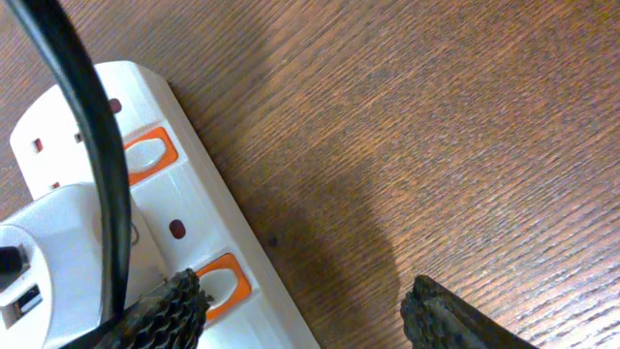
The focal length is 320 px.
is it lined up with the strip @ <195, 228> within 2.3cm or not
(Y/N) N
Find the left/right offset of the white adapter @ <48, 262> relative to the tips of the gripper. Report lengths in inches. It's 2.5in left.
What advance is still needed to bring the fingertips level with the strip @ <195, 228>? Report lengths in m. 0.018m from the fingertips.
